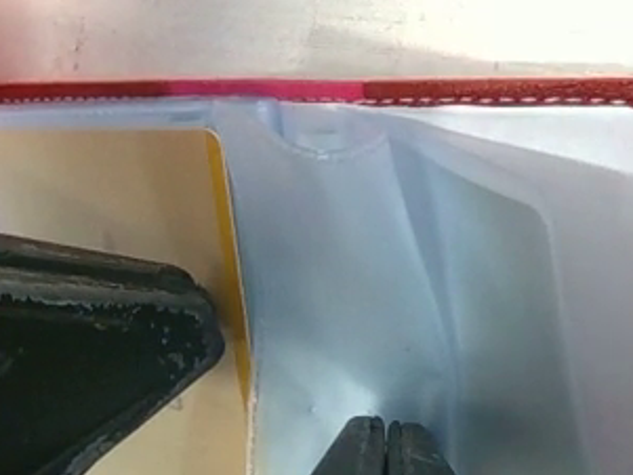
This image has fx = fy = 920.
real distance the spot at pixel x=244, y=303 to the spot at pixel x=438, y=469 ... 0.053 m
d(the spot at pixel x=167, y=259, the spot at pixel x=118, y=1) ... 0.045 m
distance to the spot at pixel x=244, y=303 minus distance to the spot at pixel x=461, y=135 ... 0.030 m
